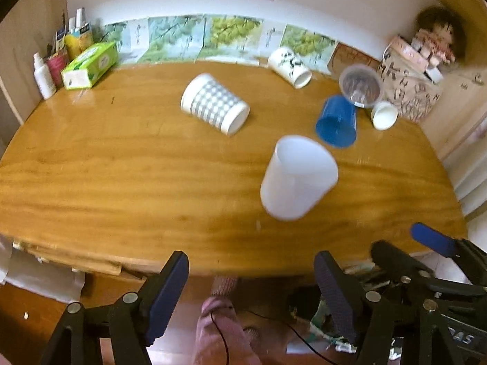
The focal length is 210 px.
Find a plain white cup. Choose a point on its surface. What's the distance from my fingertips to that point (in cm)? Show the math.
Where the fingertips would meet: pixel (248, 253), depth ≈ 13.1 cm
Plain white cup: pixel (297, 177), depth ≈ 18.2 cm
Forward = object depth − fingertip depth = 18.2 − 13.1 = 5.1 cm
Right of the fingertips ≈ 4.3 cm
Down from the fingertips ≈ -5.3 cm
Straight-line distance = √(forward² + right² + down²) = √(5.1² + 4.3² + (-5.3)²) = 8.5 cm
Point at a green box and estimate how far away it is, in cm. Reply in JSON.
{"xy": [90, 65], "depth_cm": 28.1}
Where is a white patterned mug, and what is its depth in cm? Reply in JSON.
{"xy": [288, 67], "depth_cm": 37.6}
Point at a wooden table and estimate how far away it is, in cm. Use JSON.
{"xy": [111, 175], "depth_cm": 24.2}
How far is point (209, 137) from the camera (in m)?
0.299
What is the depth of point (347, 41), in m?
0.423
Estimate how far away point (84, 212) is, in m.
0.211
